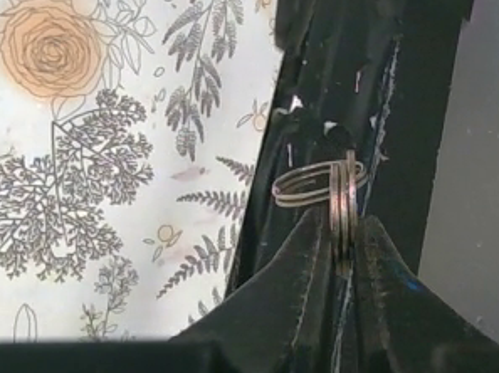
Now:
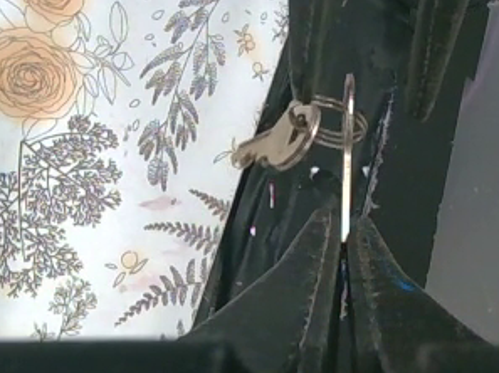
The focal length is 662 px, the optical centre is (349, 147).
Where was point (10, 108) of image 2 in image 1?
[38, 87]
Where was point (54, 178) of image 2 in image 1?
[88, 158]
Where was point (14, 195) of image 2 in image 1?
[51, 180]
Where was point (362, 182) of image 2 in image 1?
[370, 134]
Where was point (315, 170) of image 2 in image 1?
[328, 125]
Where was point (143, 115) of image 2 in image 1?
[168, 83]
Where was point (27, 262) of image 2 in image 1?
[70, 247]
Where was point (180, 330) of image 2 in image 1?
[214, 297]
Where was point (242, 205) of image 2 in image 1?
[264, 167]
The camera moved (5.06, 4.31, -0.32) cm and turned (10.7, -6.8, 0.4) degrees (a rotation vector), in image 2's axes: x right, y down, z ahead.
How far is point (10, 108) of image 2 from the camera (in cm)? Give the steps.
Match in image 1: (38, 87)
Lens distortion: small
Corrected for the turn = (38, 87) rotated by (-10.7, 6.8, -0.4) degrees = (129, 213)
Parallax in x = 129 − 10 = 119 px
Pixels from centre = 129 − 349 = -220 px
Depth = (focal length × move right − pixels from centre × move ahead) ÷ parallax = (662 × 5.06 − (-220) × (-0.32)) ÷ 119 = (3349.72 − 70.4) ÷ 119 = 3279.32 ÷ 119 = 27.6 cm
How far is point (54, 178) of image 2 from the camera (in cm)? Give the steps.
Match in image 1: (88, 158)
Lens distortion: small
Corrected for the turn = (88, 158) rotated by (-10.7, 6.8, -0.4) degrees = (171, 282)
Parallax in x = 171 − 54 = 117 px
Pixels from centre = 171 − 349 = -178 px
Depth = (focal length × move right − pixels from centre × move ahead) ÷ parallax = (662 × 5.06 − (-178) × (-0.32)) ÷ 117 = (3349.72 − 56.96) ÷ 117 = 3292.76 ÷ 117 = 28.1 cm
